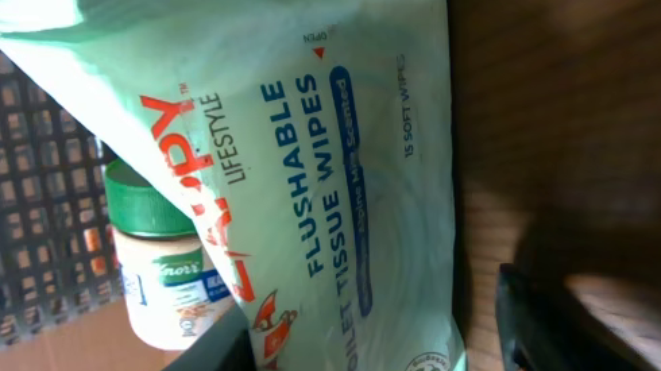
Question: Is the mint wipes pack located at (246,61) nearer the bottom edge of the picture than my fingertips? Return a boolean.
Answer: False

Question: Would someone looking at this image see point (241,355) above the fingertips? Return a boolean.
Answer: False

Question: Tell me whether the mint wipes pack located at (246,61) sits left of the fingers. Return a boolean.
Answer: True

